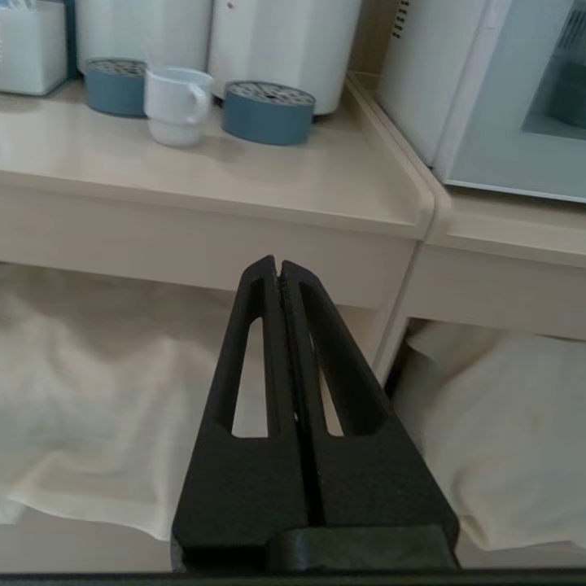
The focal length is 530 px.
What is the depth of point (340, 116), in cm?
82.6
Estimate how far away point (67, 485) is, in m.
0.775
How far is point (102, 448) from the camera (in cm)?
78.1
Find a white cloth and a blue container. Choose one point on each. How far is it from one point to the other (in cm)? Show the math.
White cloth: at (34, 369), depth ≈ 76.2 cm
Blue container: at (269, 111), depth ≈ 64.5 cm
Offset across the image ≈ 46.7 cm
Depth offset = 76.2 − 64.5 = 11.7 cm
Distance = √(offset across the image² + depth offset²) = √(46.7² + 11.7²) = 48.1 cm
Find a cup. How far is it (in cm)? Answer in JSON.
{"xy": [179, 98], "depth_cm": 56.9}
